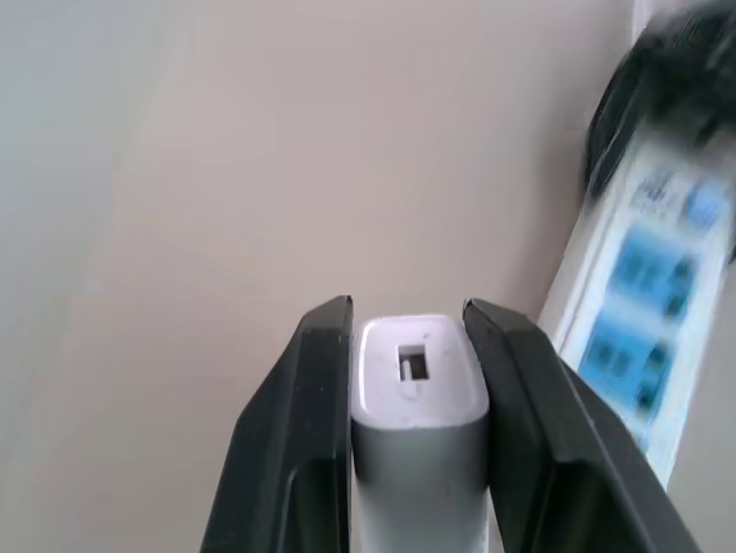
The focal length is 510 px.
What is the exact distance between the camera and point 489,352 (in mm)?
81

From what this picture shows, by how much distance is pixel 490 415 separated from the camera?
76 mm

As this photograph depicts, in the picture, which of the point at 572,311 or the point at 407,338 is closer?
the point at 407,338

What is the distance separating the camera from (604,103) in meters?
0.264

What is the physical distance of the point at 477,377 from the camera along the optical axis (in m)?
0.081

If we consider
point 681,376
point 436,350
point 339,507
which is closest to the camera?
point 339,507

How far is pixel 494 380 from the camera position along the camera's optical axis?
0.077 meters

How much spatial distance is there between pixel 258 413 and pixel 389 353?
28 mm

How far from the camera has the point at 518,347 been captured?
0.249 feet

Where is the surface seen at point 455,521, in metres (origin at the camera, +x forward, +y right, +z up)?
(0.080, 0.014, -0.039)

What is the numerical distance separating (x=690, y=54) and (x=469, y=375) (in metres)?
0.229

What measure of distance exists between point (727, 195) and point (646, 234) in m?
0.048

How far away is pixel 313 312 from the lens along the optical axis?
0.295 ft

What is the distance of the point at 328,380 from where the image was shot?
0.070 metres

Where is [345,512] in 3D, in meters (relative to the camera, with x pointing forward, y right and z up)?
(0.063, -0.003, -0.030)

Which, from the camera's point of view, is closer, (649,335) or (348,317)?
(348,317)

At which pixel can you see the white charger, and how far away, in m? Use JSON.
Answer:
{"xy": [418, 409], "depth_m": 0.074}

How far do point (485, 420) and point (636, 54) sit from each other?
247 mm
